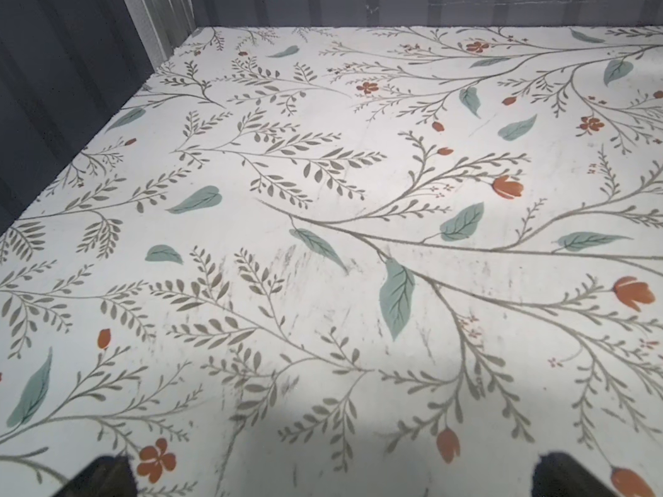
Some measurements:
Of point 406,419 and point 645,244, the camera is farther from point 645,244.
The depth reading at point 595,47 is 30.0 centimetres.
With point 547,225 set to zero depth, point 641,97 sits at 5.2 centimetres.
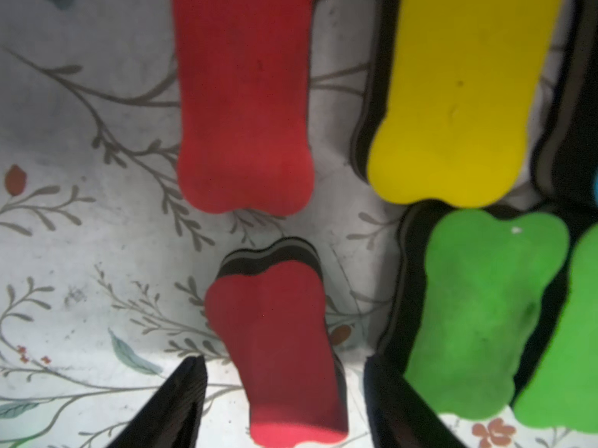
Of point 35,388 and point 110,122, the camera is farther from point 35,388.
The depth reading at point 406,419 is 6.8 centimetres.
